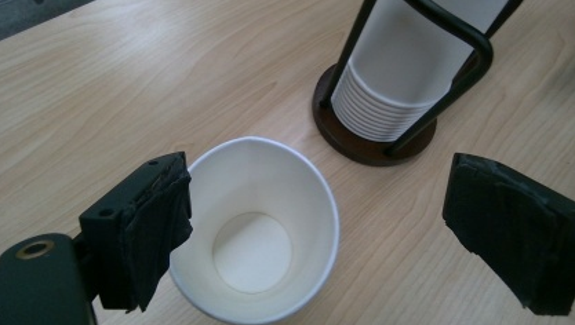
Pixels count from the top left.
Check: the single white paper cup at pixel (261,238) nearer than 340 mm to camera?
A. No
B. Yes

B. Yes

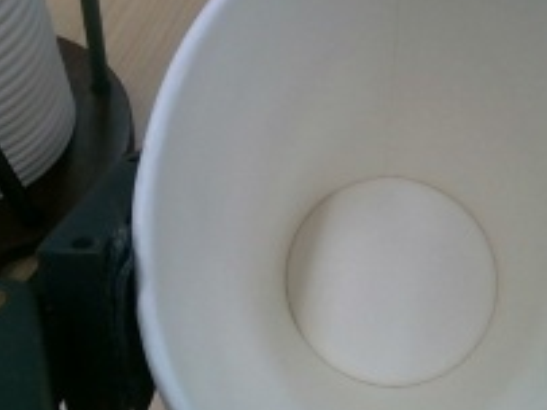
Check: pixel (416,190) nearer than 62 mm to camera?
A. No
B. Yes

A. No

